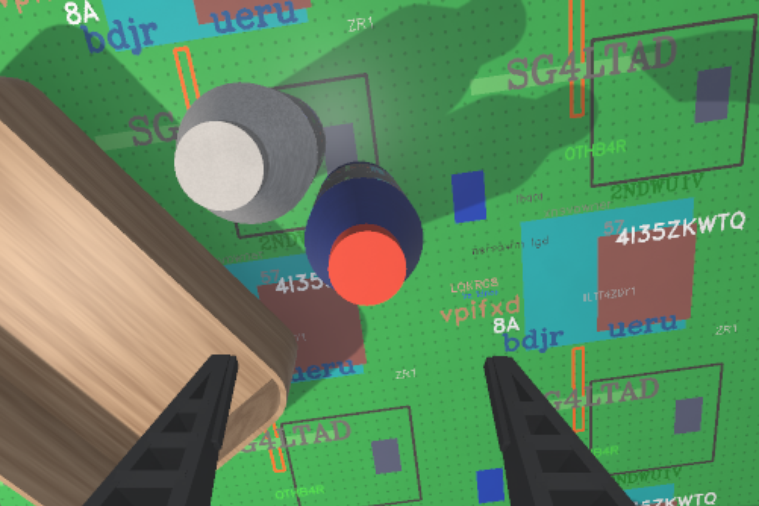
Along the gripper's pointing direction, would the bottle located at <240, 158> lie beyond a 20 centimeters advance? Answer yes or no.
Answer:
No.
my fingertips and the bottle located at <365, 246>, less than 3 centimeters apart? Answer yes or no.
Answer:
No.
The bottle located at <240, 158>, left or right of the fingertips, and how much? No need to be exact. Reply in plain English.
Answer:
The TCP must translate sideways to align with the bottle located at <240, 158>, by 4 centimeters left.
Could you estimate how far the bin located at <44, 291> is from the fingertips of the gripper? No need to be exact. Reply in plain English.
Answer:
The bin located at <44, 291> is located 30 centimeters from the end effector's fingertips.
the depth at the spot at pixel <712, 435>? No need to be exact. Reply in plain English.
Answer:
The spot at pixel <712, 435> lies at roughly 39 centimeters from the camera.
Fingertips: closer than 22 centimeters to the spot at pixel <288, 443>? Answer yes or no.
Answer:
No.
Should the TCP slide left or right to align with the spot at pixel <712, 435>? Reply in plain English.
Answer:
Relative to the gripper, the spot at pixel <712, 435> is on the right.
